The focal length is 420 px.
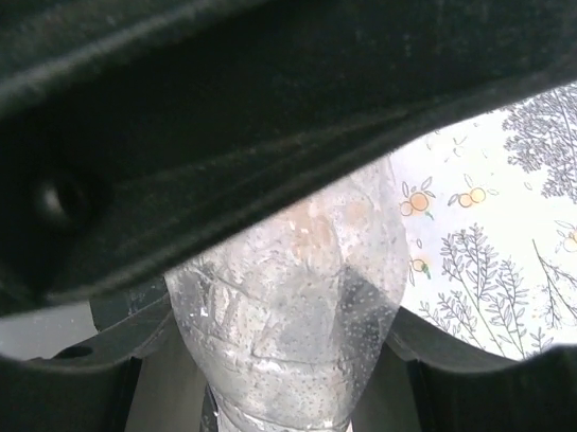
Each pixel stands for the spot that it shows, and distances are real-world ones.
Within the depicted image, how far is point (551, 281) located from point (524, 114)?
10.3cm

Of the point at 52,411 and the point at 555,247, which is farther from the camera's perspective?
the point at 555,247

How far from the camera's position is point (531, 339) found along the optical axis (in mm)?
244

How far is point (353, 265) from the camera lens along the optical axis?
0.079m

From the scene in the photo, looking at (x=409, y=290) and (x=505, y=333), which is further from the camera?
(x=409, y=290)

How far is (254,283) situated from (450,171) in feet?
0.765

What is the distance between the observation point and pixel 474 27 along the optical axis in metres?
0.043

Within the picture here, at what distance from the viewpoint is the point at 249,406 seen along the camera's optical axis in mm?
87

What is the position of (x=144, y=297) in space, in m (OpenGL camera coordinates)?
(-0.138, -0.078, -0.397)

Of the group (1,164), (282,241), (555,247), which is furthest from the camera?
(555,247)

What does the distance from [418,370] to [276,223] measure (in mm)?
34

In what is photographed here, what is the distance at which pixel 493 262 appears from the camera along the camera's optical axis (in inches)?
10.17

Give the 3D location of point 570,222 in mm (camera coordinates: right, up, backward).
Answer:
(164, -4, -242)

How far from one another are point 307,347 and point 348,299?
12 millimetres

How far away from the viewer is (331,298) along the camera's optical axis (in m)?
0.078

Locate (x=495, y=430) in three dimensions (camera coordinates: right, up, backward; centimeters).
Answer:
(2.3, -2.4, -4.6)

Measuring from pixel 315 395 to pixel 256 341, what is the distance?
0.018 m

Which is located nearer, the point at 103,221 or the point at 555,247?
the point at 103,221

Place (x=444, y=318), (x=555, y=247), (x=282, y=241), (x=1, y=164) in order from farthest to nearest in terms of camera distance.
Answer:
(x=444, y=318), (x=555, y=247), (x=282, y=241), (x=1, y=164)

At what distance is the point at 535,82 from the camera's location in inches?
1.88

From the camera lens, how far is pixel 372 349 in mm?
88

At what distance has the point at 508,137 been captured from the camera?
0.263 meters

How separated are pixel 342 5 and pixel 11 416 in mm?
51
